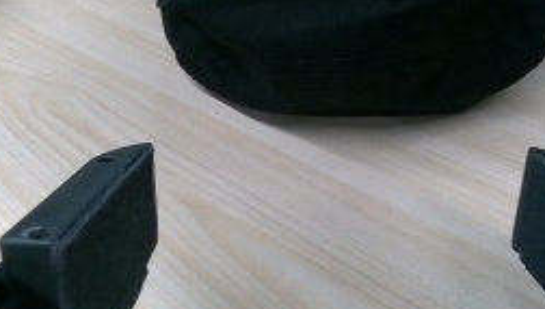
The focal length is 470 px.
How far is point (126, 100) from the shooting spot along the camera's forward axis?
225 millimetres

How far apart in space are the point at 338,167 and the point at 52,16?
22.4 cm

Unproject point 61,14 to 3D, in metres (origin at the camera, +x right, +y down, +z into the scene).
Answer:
(-0.134, -0.090, 0.300)

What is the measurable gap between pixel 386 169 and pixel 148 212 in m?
0.104

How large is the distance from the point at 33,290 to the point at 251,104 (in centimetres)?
14.5

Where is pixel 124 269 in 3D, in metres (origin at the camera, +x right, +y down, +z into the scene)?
(-0.025, 0.019, 0.082)

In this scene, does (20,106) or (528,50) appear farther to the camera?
(20,106)

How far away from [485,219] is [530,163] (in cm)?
6.7

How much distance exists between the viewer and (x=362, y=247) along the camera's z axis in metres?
0.151

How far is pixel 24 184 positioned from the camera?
19.4 cm

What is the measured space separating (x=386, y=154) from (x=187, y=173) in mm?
77

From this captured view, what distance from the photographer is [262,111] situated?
20.3cm

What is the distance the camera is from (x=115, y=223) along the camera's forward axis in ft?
0.256

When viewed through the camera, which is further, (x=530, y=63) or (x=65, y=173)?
(x=65, y=173)

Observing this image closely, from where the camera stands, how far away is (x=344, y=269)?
5.79 inches

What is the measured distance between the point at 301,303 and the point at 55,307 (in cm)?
8.9

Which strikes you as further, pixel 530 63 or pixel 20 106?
pixel 20 106

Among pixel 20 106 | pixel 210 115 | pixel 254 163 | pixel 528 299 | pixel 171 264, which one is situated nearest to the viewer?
pixel 528 299

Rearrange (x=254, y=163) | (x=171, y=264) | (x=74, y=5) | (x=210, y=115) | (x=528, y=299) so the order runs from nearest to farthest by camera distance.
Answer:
(x=528, y=299) → (x=171, y=264) → (x=254, y=163) → (x=210, y=115) → (x=74, y=5)

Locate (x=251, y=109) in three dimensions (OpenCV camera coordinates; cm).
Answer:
(-0.9, -2.0, 20.7)

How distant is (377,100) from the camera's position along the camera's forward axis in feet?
0.584

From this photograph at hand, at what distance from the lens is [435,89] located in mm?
174

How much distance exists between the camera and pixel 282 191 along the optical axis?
0.173m
